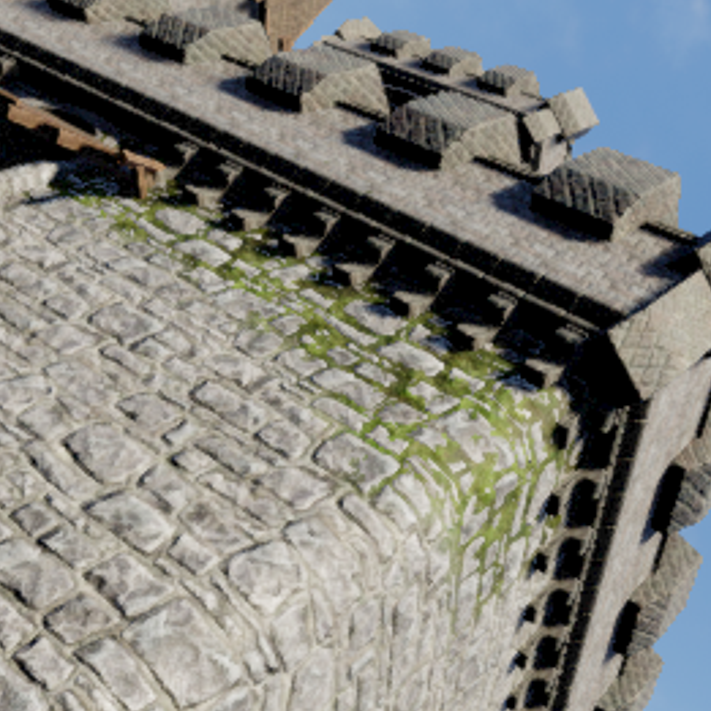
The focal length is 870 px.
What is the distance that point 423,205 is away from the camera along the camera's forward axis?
12176 mm

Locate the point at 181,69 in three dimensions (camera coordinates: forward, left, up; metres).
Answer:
(16.47, 2.94, 5.02)

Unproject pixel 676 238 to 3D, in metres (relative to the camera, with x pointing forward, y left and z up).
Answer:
(11.53, -4.43, 1.61)

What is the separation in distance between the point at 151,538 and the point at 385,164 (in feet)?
24.7

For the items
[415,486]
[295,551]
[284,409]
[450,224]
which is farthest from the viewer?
[450,224]

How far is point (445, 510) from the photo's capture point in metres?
8.40

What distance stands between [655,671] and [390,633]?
391 inches

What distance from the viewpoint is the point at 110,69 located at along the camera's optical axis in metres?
16.2

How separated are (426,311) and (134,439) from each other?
3.88m

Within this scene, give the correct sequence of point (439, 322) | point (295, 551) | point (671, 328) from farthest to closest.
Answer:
point (439, 322) → point (671, 328) → point (295, 551)

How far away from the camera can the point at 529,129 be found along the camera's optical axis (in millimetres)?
28523

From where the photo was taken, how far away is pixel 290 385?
946 cm

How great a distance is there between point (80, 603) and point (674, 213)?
383 inches

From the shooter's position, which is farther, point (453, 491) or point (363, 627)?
point (453, 491)

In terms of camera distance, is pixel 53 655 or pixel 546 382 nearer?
pixel 53 655

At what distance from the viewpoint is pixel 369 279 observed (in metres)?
11.4

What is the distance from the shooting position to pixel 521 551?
10.2 m

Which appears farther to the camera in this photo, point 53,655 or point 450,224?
point 450,224

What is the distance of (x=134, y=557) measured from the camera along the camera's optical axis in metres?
7.43

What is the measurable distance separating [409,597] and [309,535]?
4.70 feet

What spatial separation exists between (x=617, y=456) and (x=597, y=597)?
2748mm

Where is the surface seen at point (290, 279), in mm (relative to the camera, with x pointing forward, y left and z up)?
(11349, 745, 944)

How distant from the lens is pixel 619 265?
35.8 feet
